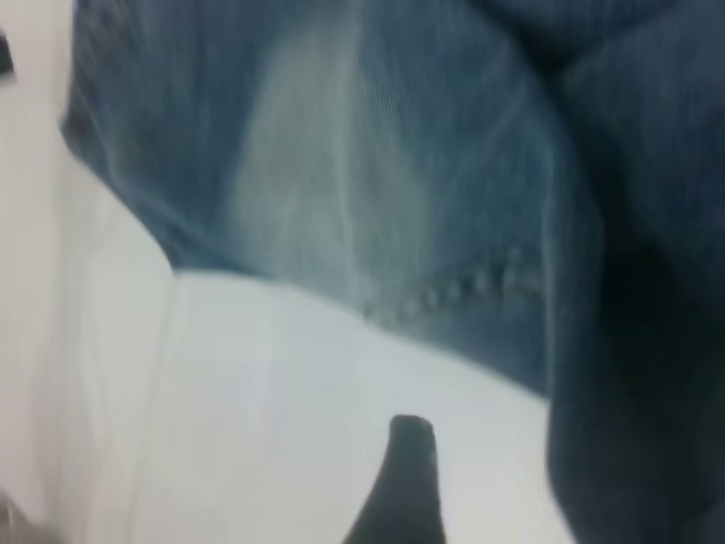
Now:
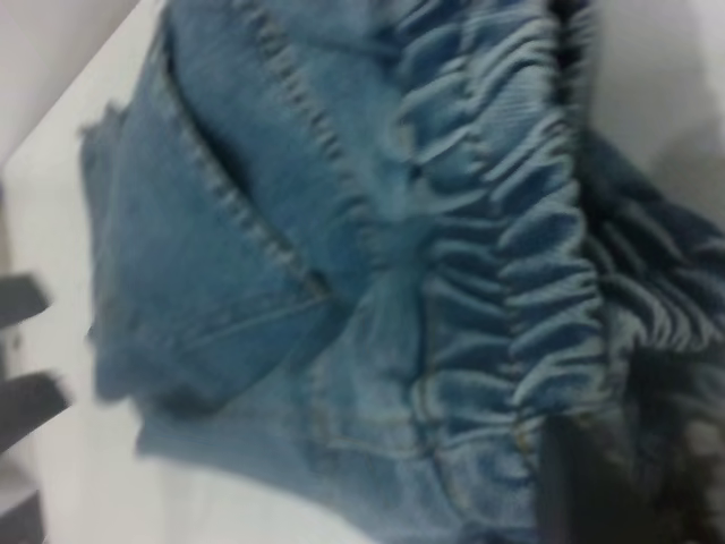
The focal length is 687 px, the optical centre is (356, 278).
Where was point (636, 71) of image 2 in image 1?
out of view
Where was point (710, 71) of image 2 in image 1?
out of view
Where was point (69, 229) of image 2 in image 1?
out of view
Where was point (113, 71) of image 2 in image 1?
out of view
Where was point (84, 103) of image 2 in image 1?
out of view
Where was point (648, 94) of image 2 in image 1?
out of view
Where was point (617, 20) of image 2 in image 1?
out of view
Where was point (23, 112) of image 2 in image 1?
out of view
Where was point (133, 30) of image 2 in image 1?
out of view
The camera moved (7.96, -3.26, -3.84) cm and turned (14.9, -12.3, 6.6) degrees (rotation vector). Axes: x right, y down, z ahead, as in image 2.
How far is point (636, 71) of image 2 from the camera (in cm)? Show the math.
Same point in image 1: out of view, so can't triangulate
Depth ≈ 18.0 cm
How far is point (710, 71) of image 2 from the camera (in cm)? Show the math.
Same point in image 1: out of view, so can't triangulate
Depth ≈ 16.7 cm
